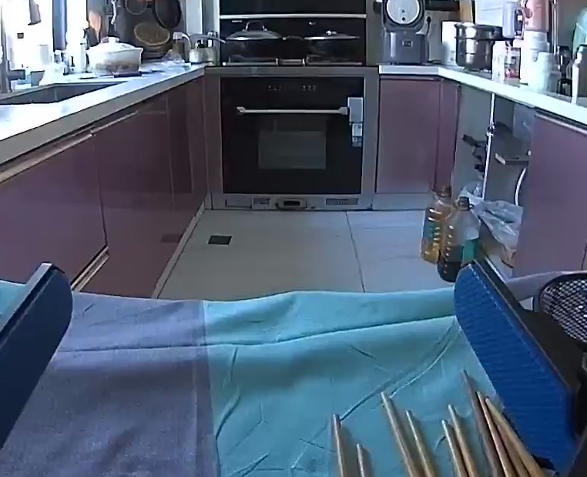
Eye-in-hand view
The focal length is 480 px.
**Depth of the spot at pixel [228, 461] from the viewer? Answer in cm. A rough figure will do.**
27cm

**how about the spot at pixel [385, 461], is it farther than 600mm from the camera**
No

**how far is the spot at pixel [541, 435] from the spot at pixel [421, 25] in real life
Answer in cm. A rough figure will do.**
292cm

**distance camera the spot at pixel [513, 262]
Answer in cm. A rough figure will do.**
166cm

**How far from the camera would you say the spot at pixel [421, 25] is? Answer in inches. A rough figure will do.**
102in

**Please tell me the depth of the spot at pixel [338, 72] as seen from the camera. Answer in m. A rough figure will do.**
2.43m

